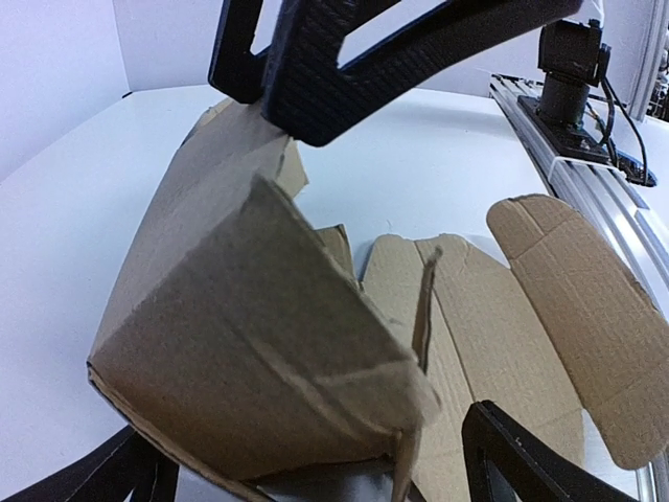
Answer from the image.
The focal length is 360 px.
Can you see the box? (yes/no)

yes

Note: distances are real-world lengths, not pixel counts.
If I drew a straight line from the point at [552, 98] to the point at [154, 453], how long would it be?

It's about 0.498 m.

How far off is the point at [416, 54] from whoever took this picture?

That's 0.061 m.

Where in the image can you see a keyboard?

This image doesn't seem to have a keyboard in it.

